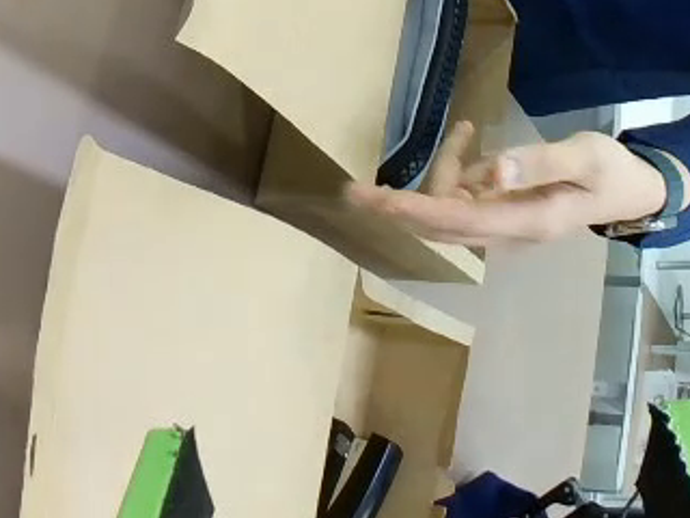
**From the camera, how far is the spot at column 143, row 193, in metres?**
Approximately 0.30 m.

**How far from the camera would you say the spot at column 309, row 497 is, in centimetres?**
Approximately 40 cm.

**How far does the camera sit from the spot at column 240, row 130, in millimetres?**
Approximately 470 mm.

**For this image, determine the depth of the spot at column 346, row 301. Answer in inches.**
Approximately 17 in.

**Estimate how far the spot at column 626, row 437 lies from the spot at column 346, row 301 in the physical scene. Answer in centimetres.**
Approximately 183 cm.

